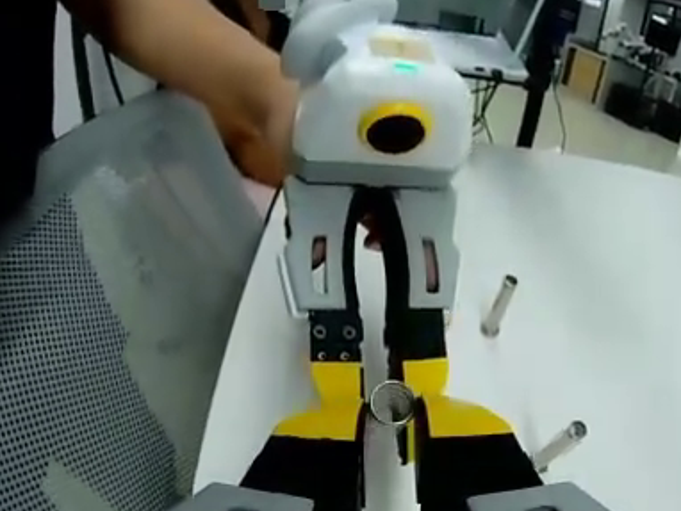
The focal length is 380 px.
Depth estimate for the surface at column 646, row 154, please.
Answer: 113.1 inches, roughly.
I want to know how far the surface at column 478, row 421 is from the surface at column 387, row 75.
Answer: Close to 4.3 inches.
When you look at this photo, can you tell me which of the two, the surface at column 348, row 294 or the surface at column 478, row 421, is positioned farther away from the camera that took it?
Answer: the surface at column 348, row 294
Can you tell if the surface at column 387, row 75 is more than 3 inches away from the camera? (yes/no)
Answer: yes
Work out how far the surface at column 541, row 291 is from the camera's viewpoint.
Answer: Somewhere near 12.9 inches.
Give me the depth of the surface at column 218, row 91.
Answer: The surface at column 218, row 91 sits about 9.0 inches away.
